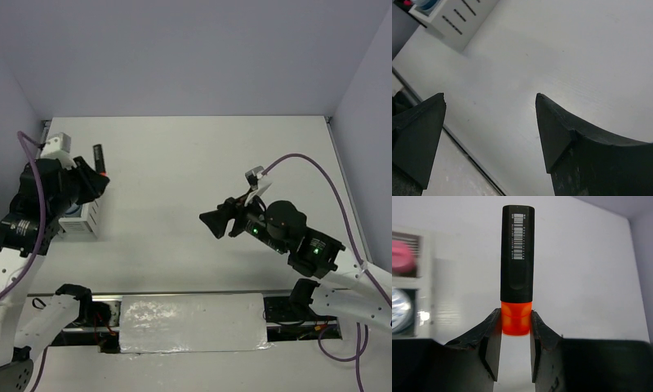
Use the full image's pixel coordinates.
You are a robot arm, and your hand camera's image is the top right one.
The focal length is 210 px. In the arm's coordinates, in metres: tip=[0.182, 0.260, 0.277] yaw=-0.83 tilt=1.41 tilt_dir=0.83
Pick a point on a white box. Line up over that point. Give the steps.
White box: at (462, 9)
Where the gripper would land: (567, 150)
Gap right in the picture ≈ -0.182 m
Gap up in the picture ≈ 0.325 m
Picture right, in the arm's axes = (cos(yaw), sin(yaw)) = (cos(-0.83), sin(-0.83)) = (0.675, -0.738)
Picture up, in the arm's axes = (-sin(yaw), cos(yaw)) = (0.738, 0.675)
Move = gap right * picture right + gap up * picture up = -0.182 * (0.675, -0.738) + 0.325 * (0.738, 0.675) = (0.117, 0.354) m
Target = tip + move = (0.182, 0.260) + (0.117, 0.354) = (0.299, 0.614) m
Distance to move = sqrt(0.117^2 + 0.354^2) = 0.373 m
Lined up to begin with (within 0.02 m)? 0.373 >= 0.02, so no
